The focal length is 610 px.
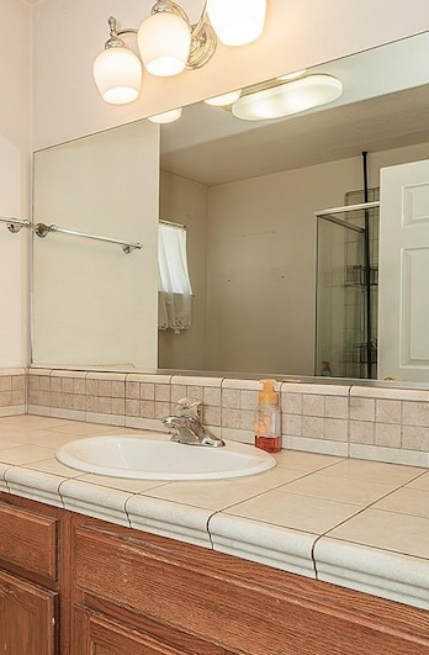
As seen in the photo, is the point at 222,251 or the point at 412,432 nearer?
the point at 412,432

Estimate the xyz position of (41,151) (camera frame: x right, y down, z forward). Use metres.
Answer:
(-0.63, -0.63, 2.20)

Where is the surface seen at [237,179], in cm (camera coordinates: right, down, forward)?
(6, -41, 172)

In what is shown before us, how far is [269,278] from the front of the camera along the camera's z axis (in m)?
1.67

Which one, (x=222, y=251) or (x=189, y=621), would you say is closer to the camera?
(x=189, y=621)

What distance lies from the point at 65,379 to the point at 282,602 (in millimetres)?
1356

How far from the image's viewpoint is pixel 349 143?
152 centimetres

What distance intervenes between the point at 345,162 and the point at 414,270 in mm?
322

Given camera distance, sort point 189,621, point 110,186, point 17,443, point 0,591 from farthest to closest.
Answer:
point 110,186
point 17,443
point 0,591
point 189,621

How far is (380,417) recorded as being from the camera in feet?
4.62

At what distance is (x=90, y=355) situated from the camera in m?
2.05

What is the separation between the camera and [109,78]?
185cm

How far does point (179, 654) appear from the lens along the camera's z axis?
99 centimetres

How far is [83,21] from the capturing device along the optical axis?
6.79ft

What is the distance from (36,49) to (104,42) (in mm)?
369

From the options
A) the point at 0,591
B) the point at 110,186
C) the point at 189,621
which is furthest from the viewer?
the point at 110,186

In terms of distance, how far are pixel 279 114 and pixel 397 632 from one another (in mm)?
1266

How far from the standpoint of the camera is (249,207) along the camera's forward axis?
1697mm

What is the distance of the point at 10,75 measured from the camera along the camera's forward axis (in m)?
2.16

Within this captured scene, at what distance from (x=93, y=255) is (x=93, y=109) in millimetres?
485

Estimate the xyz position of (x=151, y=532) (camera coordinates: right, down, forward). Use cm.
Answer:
(-11, 35, 103)

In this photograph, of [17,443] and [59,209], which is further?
[59,209]

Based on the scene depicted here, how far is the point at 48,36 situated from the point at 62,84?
20 centimetres
